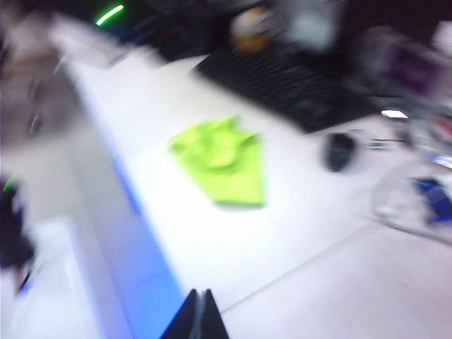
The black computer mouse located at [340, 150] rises 3.6 centimetres from the table.
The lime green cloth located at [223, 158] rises 3.6 centimetres from the table.
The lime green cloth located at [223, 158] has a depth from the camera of 61.6 centimetres.
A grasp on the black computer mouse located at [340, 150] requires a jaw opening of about 5.3 centimetres.
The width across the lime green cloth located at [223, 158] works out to 15.2 centimetres.
